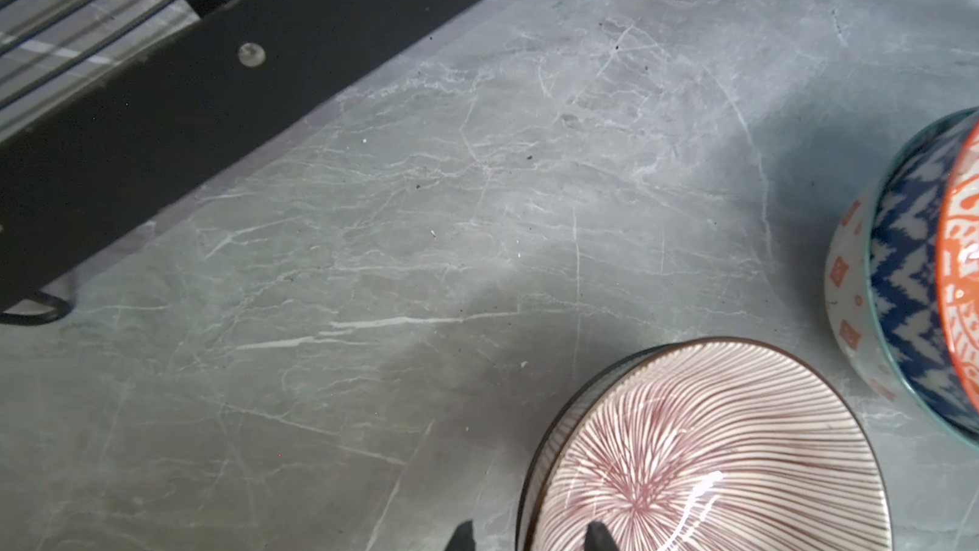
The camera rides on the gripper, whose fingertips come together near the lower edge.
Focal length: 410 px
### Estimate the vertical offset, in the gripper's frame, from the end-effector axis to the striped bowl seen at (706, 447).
27 millimetres down

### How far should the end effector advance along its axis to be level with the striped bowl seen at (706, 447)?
56 millimetres

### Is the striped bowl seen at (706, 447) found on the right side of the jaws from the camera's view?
yes

